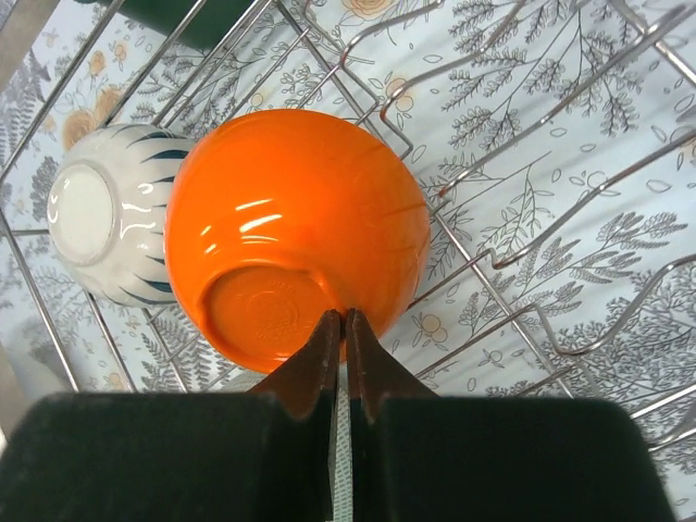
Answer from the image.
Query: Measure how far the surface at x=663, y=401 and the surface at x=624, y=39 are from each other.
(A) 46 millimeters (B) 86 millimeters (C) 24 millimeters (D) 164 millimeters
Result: (D)
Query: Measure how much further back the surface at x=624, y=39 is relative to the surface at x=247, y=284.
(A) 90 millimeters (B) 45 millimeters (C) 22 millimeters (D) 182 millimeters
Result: (B)
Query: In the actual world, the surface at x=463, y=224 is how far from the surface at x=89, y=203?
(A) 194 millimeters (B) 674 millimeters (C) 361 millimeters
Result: (A)
